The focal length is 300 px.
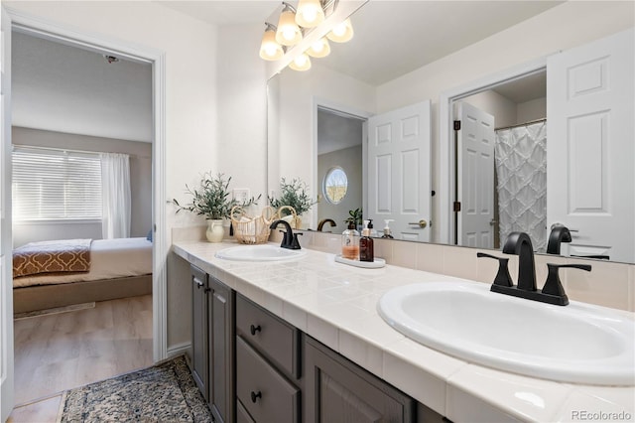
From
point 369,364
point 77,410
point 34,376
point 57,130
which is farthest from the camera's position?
point 57,130

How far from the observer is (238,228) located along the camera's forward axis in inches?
79.2

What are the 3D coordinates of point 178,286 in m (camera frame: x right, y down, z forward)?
(-0.98, 0.53, 2.12)

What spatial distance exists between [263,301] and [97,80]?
355 cm

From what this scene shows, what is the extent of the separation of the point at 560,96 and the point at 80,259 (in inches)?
164

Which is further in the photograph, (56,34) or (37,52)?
(37,52)

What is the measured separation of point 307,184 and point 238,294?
0.93m

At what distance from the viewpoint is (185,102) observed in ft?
6.97

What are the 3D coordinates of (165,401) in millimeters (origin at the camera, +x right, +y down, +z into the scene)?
(-818, 1021, 1621)

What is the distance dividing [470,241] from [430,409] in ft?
2.15

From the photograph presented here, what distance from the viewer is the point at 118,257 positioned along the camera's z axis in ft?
11.5

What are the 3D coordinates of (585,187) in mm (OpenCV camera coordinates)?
(671, -61, 755)

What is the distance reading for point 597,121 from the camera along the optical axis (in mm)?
735

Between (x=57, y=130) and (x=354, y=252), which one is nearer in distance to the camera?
(x=354, y=252)

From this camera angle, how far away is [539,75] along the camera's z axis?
0.83 m

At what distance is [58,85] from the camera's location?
3.28 meters

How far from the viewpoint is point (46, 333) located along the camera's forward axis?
8.30 feet

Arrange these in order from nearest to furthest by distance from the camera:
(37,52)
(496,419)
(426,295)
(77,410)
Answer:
1. (496,419)
2. (426,295)
3. (77,410)
4. (37,52)

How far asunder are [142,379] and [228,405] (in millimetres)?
988

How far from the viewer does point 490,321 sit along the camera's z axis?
2.51 feet

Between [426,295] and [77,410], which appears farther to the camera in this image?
[77,410]

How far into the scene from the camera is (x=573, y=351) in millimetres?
617

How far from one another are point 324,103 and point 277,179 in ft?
2.35
